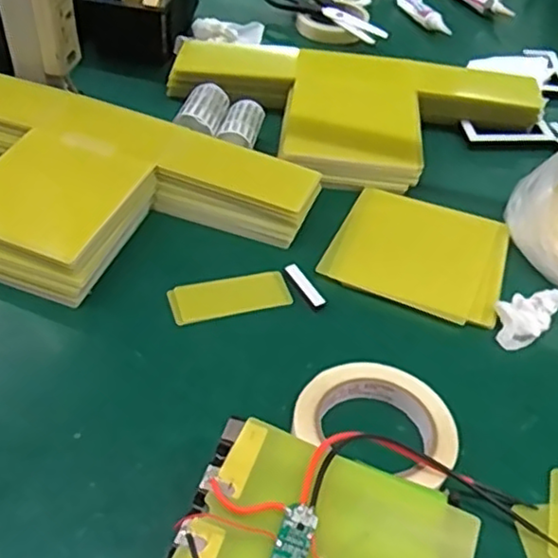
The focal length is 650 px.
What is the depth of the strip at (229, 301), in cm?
57.5
